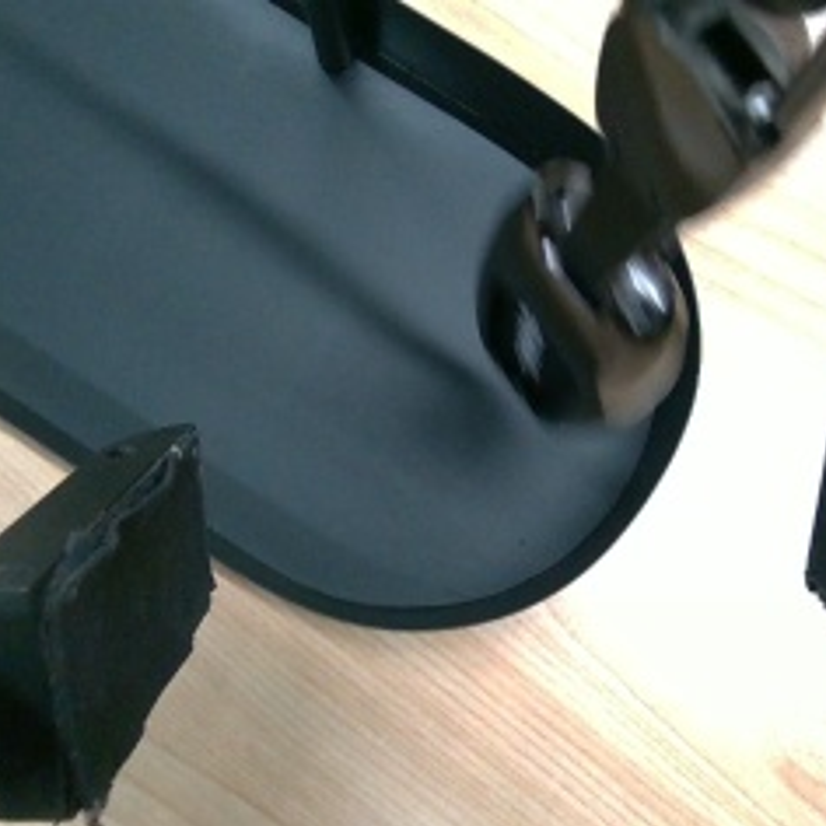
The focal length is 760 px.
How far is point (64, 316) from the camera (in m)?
0.226
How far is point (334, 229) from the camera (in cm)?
23.4
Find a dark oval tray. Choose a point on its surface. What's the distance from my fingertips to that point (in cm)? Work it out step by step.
Where the fingertips would meet: pixel (503, 463), depth ≈ 11.2 cm
Dark oval tray: pixel (152, 225), depth ≈ 23.1 cm
Forward = object depth − fingertip depth = 23.1 − 11.2 = 11.9 cm
Right of the fingertips ≈ -9.7 cm
Down from the fingertips ≈ -6.5 cm
Total distance = √(forward² + right² + down²) = √(11.9² + (-9.7)² + (-6.5)²) = 16.7 cm
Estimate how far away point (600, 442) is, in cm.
23.0
